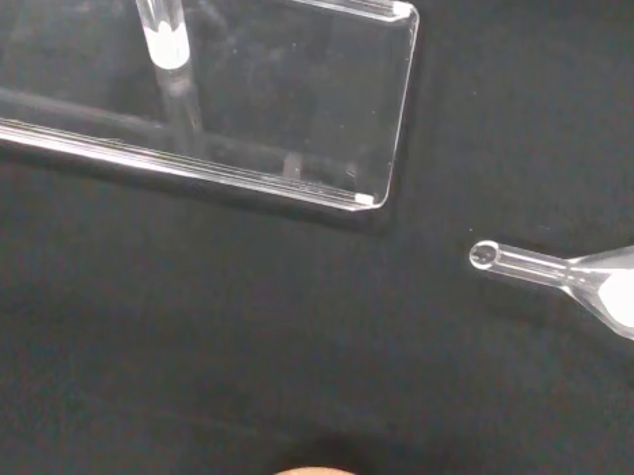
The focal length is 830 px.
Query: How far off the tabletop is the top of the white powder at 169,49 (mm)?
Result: 29 millimetres.
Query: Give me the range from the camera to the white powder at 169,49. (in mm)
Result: 332 millimetres.
